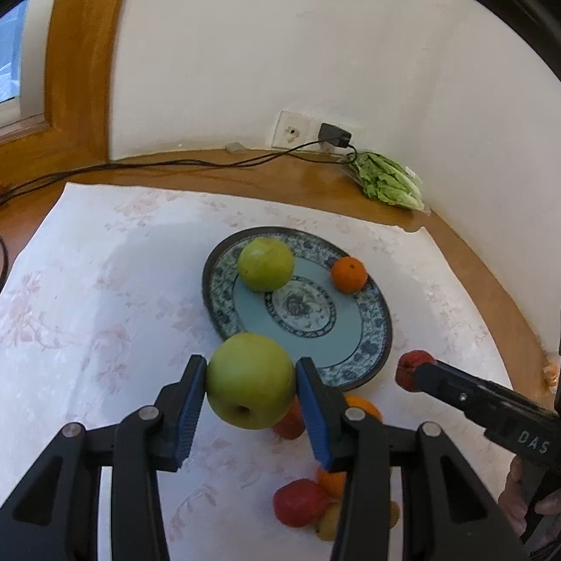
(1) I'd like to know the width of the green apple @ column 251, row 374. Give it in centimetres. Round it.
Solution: about 4 cm
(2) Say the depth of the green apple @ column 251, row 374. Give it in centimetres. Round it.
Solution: about 10 cm
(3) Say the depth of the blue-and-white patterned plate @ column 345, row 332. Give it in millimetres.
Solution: about 221 mm
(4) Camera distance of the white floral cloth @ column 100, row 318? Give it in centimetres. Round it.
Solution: about 18 cm
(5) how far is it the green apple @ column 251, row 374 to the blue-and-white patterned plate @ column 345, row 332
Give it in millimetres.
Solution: about 144 mm
